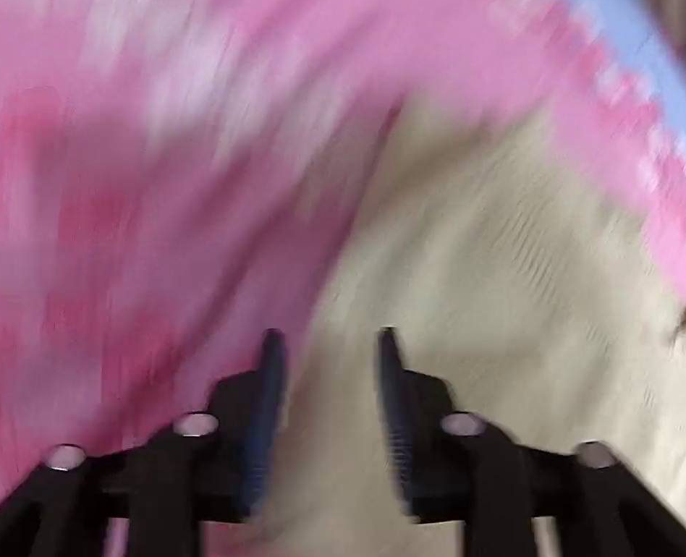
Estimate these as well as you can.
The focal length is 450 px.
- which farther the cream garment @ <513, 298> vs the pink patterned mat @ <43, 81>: The cream garment
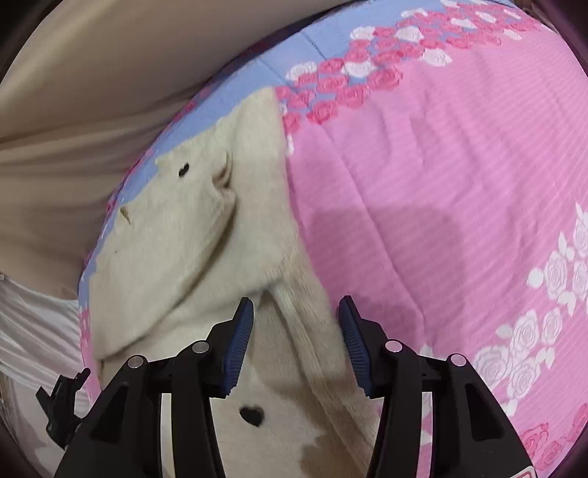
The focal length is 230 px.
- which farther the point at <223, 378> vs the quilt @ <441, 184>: The quilt @ <441, 184>
